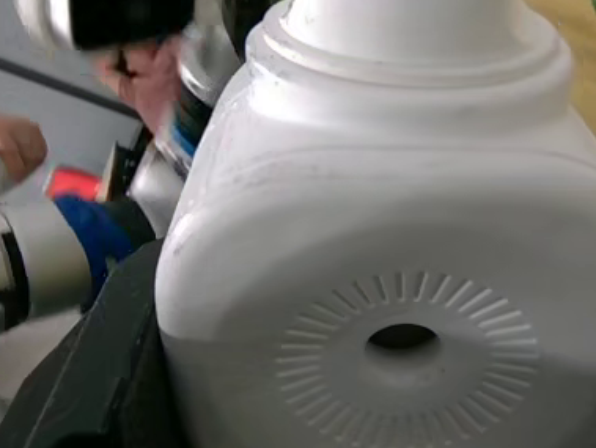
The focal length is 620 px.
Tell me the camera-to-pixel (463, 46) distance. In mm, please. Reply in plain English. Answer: Its depth is about 62 millimetres.
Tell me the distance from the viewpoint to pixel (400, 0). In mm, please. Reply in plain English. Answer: Approximately 59 millimetres.
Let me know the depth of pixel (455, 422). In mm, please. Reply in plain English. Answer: Approximately 79 millimetres.
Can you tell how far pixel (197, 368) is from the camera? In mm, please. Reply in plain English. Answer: Around 72 millimetres.
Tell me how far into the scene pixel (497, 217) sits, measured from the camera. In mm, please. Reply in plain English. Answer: The depth is 60 millimetres.
